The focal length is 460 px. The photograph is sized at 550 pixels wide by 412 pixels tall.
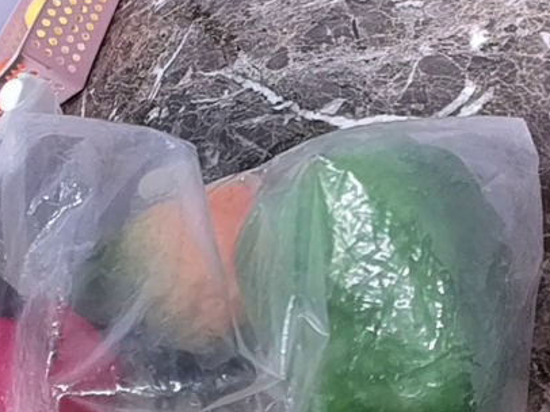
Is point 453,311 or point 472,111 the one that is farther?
point 472,111

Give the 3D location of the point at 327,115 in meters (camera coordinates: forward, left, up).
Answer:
(0.216, -0.024, 0.043)

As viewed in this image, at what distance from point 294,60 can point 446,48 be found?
0.288ft

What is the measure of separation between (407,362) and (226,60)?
0.797 feet

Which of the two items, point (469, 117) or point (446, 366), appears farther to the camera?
point (469, 117)

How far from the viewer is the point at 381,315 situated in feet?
0.316

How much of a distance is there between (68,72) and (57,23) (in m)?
0.054

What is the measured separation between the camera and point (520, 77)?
0.161 metres

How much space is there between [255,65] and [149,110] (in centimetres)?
10.0

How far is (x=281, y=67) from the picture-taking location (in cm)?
25.2

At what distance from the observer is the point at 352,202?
0.104 metres

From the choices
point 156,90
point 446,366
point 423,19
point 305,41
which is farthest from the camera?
point 156,90

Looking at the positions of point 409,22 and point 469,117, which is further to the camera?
point 409,22

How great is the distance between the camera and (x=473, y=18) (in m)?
0.185

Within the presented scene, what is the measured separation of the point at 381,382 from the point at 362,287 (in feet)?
0.070

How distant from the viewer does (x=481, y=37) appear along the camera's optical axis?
0.589 feet

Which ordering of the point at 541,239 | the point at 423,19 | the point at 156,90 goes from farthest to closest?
the point at 156,90
the point at 423,19
the point at 541,239

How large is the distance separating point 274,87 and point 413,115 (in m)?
0.090

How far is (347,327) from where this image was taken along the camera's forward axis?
0.326 feet

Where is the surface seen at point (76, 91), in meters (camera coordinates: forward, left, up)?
(0.438, 0.202, 0.120)

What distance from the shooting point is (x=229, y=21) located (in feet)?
1.016

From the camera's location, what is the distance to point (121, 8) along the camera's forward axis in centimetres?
47.6

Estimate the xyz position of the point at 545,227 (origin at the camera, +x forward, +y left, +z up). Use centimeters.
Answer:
(13.6, -9.0, -0.6)
